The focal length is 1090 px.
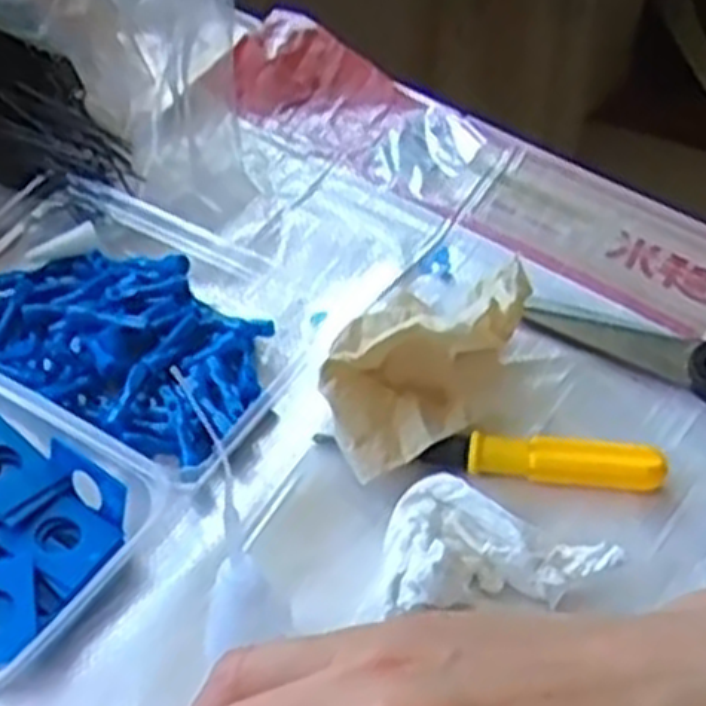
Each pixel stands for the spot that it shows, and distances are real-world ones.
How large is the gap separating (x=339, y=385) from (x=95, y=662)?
0.477 ft

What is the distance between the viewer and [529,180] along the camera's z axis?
59.0 centimetres

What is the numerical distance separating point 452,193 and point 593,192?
0.247ft

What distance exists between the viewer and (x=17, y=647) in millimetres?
399

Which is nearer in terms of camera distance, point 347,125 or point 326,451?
point 326,451

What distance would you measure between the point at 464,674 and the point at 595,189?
0.389 m

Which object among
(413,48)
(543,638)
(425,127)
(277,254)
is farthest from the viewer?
(413,48)

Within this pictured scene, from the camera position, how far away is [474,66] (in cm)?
161.7

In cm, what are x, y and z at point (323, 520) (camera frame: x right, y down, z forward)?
(-1.2, 7.0, 45.1)

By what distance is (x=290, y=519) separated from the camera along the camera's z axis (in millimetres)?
450

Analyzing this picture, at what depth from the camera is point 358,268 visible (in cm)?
54.2

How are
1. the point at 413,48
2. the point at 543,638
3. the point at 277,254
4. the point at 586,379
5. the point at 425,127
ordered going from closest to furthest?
the point at 543,638, the point at 586,379, the point at 277,254, the point at 425,127, the point at 413,48

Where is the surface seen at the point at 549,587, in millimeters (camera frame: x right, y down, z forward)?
(75, 90, 409)

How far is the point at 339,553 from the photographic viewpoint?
1.453ft

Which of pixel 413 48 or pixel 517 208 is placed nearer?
pixel 517 208

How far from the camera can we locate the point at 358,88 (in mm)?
643

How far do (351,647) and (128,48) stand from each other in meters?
0.419

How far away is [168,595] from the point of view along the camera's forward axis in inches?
16.49

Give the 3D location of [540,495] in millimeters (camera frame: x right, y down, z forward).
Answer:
(79, 60, 456)

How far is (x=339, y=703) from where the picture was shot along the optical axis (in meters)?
0.248

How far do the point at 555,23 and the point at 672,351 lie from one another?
3.863 feet

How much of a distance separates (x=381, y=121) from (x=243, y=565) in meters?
0.335
